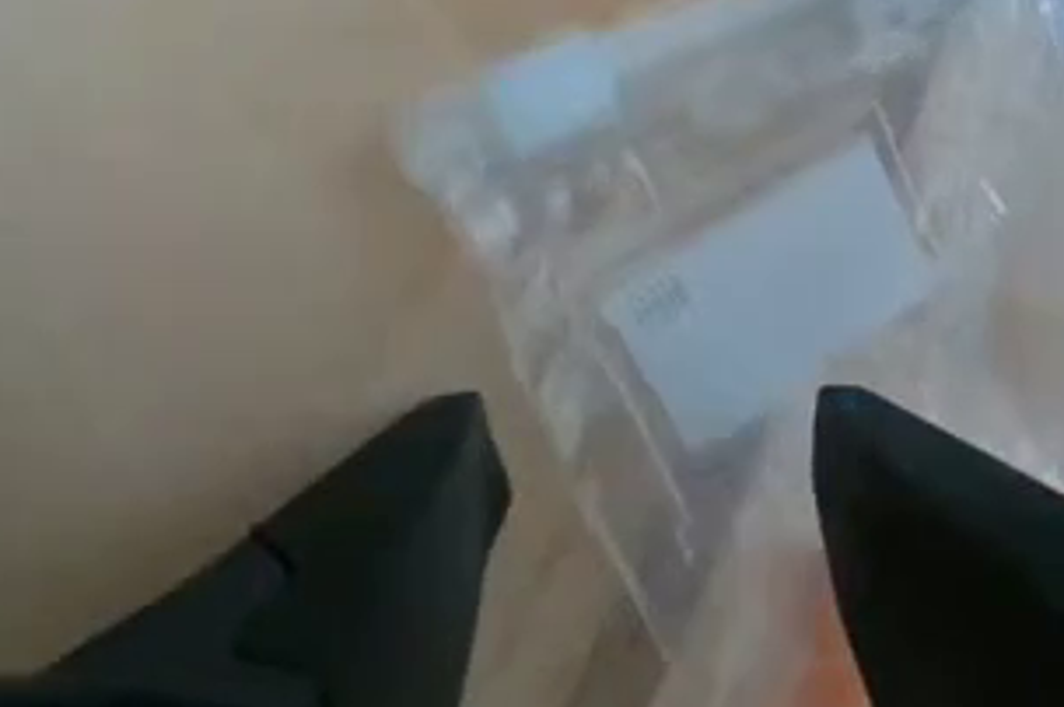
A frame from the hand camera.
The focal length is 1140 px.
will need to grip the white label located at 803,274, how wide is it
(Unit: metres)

0.020 metres

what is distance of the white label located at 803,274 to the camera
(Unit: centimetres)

13.0 centimetres

